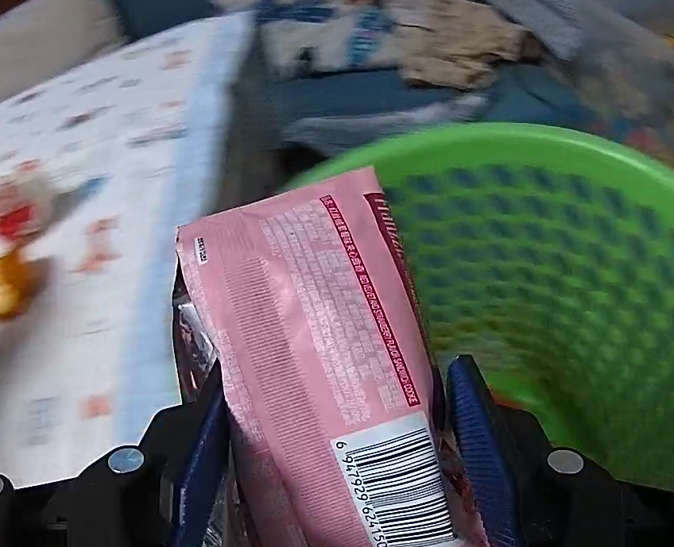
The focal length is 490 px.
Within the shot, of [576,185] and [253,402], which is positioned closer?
[253,402]

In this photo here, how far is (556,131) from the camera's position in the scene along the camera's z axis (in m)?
0.253

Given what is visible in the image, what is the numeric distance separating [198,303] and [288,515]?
5.3 cm

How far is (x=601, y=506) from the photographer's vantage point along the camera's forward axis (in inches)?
2.53

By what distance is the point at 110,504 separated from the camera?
2.59 inches

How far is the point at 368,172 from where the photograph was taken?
13.6 centimetres

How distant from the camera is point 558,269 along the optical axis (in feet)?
0.997

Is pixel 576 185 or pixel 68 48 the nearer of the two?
pixel 576 185

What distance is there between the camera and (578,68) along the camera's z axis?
691mm

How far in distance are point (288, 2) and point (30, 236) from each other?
0.969 meters

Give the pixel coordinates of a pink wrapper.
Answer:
[331,349]

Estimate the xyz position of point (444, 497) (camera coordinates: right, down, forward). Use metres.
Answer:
(0.023, 0.049, 0.097)

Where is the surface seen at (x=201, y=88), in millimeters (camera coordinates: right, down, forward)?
(-121, -163, 402)

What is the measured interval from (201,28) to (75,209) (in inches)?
13.37

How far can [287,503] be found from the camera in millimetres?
99

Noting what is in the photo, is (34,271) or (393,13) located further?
(393,13)

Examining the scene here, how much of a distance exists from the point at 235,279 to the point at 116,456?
51mm

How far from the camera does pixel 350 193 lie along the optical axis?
0.130 meters

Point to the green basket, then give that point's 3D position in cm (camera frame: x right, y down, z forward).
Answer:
[617, 237], at (16.5, -1.9, 25.4)
